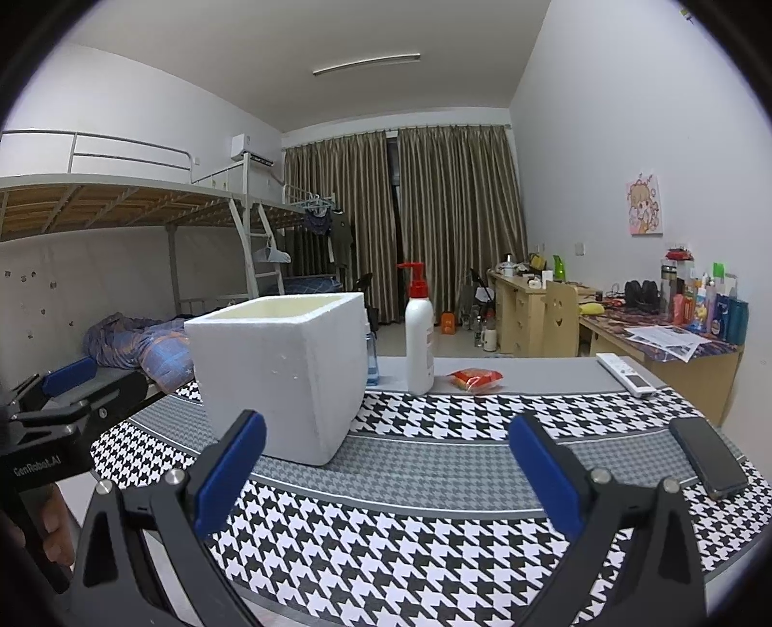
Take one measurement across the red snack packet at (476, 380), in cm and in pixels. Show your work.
Actual size ≈ 8.3 cm
Endpoints: (448, 378), (499, 383)
Size in pixels = √((499 - 448)² + (383 - 378)²) = 51 px
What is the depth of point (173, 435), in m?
0.318
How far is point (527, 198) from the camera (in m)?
3.101
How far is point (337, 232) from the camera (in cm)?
355.0
